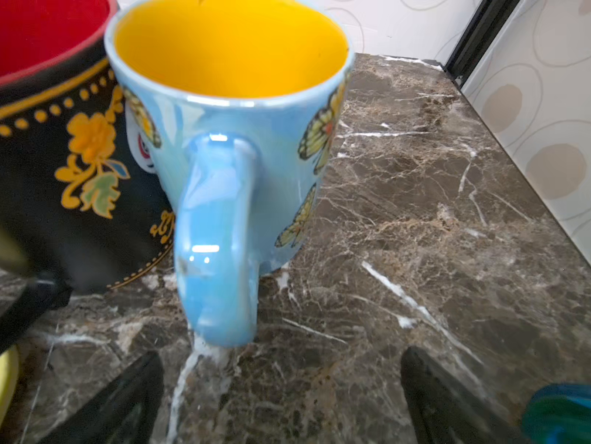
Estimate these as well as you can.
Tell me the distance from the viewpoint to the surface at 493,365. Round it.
15 centimeters

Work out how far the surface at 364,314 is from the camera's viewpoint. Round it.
16 centimeters

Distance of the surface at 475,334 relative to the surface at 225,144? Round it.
18 centimeters

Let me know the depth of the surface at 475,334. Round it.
16 centimeters

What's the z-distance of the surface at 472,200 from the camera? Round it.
22 centimeters

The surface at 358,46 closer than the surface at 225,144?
No

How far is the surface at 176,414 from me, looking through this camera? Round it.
12 centimeters

